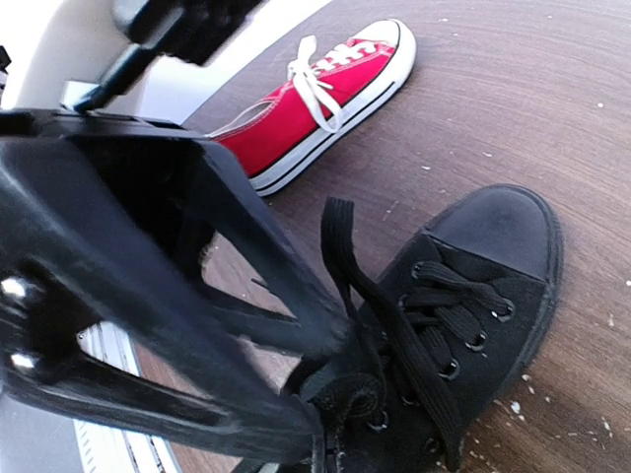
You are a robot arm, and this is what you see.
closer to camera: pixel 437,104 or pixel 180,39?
Pixel 180,39
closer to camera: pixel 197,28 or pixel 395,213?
Pixel 197,28
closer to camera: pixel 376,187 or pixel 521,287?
Pixel 521,287
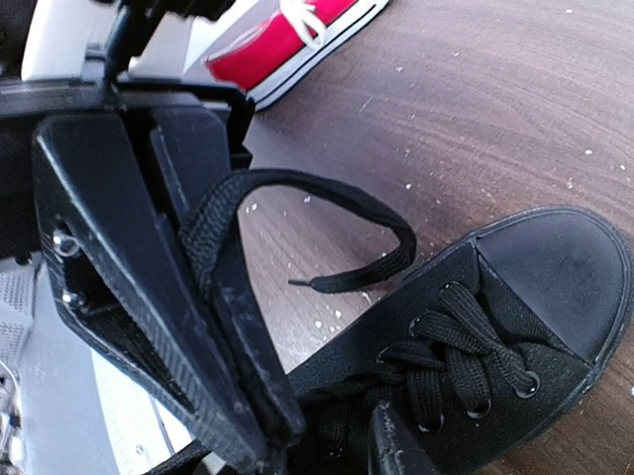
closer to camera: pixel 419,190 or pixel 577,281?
Pixel 577,281
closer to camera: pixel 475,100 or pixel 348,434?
Pixel 348,434
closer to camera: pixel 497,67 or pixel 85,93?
Pixel 85,93
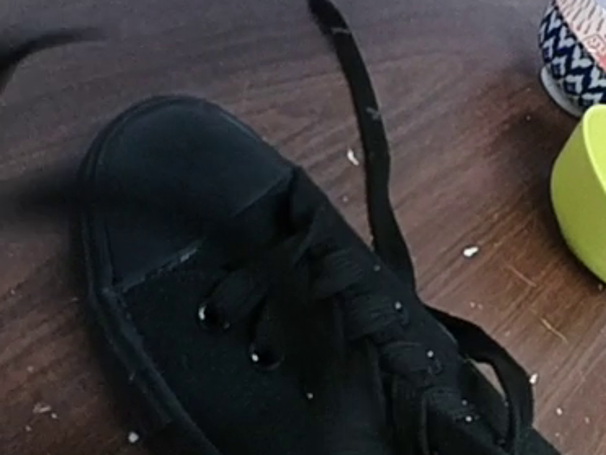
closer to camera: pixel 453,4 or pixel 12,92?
Pixel 12,92
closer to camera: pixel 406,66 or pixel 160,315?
Pixel 160,315
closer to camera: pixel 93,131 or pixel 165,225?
Pixel 165,225
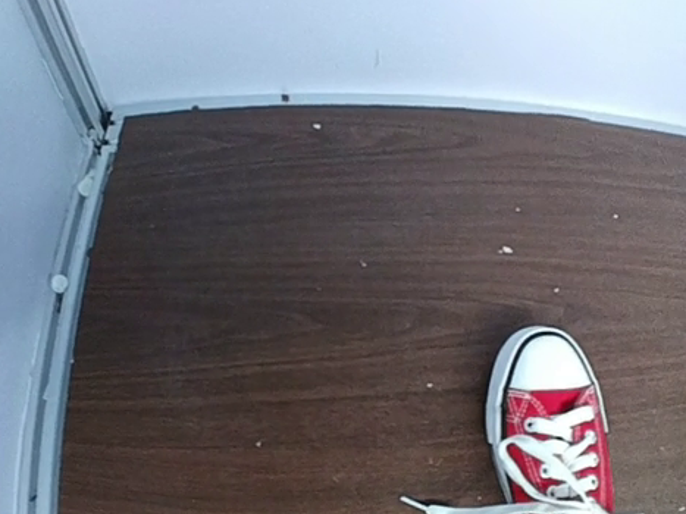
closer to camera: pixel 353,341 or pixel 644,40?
Pixel 353,341
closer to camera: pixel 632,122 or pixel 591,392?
Pixel 591,392
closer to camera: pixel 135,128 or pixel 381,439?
Pixel 381,439
